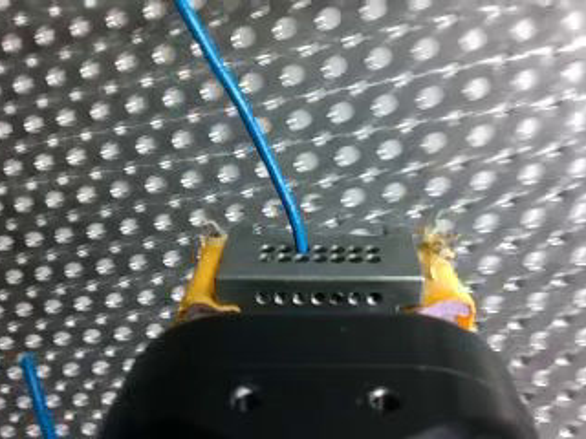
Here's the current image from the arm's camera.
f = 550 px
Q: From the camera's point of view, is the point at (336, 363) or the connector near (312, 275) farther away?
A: The connector near (312, 275).
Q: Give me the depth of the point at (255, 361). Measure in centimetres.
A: 8 cm.
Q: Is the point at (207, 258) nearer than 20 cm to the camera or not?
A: Yes.
